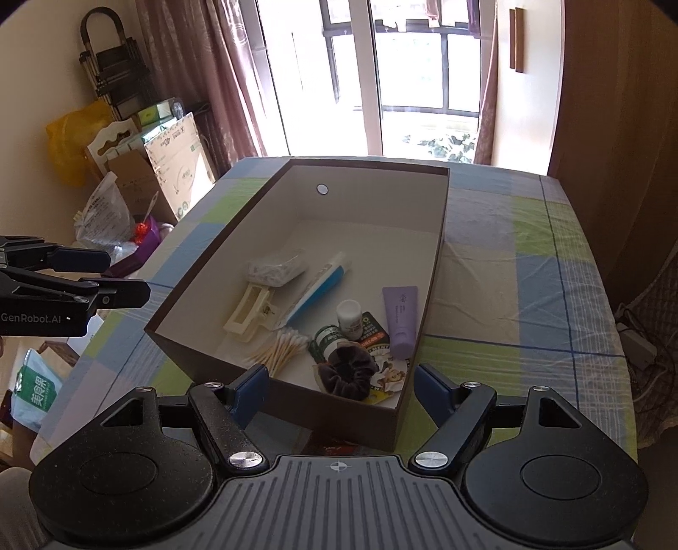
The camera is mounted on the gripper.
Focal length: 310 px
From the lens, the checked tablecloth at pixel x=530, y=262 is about 408mm away.
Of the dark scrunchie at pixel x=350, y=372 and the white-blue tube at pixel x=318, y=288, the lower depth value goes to the dark scrunchie.
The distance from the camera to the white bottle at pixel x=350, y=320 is 331mm.
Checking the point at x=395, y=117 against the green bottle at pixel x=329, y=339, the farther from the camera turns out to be the point at x=395, y=117.
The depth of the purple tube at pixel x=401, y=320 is 345mm.
